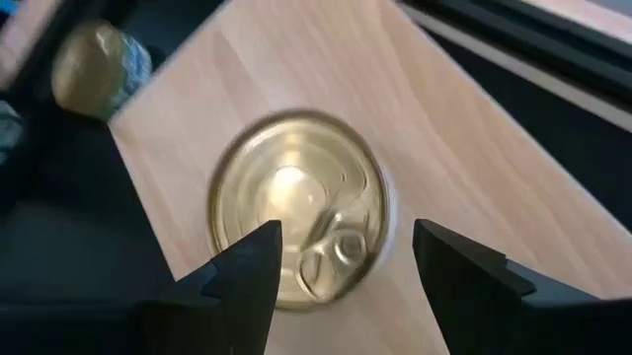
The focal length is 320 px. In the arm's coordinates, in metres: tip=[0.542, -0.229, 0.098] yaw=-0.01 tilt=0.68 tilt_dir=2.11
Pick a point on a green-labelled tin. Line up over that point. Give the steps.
Green-labelled tin: pixel (295, 213)
Going straight down, the gripper lands at: (368, 235)
Error right in the image: about -0.030 m
Error up in the image: about 0.009 m
Image right, in the arm's axes = (cos(yaw), sin(yaw)) = (cos(-0.01), sin(-0.01)) = (1.000, -0.010)
Image up, in the arm's axes = (-sin(yaw), cos(yaw)) = (0.010, 1.000)
Move = error right * image right + error up * image up = -0.030 * (1.000, -0.010) + 0.009 * (0.010, 1.000) = (-0.030, 0.009) m
Target = tip + move = (0.542, -0.229) + (-0.030, 0.009) = (0.512, -0.220) m
Length of the move = sqrt((-0.030)^2 + 0.009^2) = 0.031 m
Lined up already (within 0.02 m)? 0.031 >= 0.02, so no
